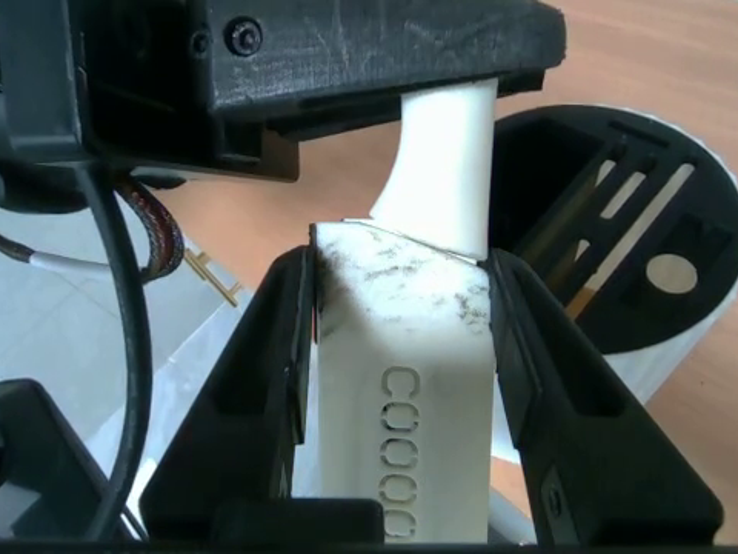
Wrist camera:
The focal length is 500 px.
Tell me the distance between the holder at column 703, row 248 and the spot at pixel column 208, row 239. 48.3 cm
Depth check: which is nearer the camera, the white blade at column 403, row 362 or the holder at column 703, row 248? The white blade
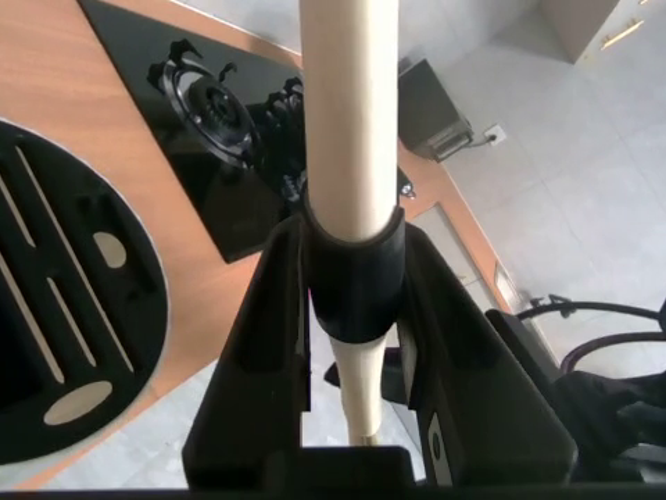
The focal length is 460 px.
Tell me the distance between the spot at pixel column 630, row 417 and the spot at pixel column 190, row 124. 51.5 cm
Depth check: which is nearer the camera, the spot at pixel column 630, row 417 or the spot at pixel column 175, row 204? The spot at pixel column 630, row 417
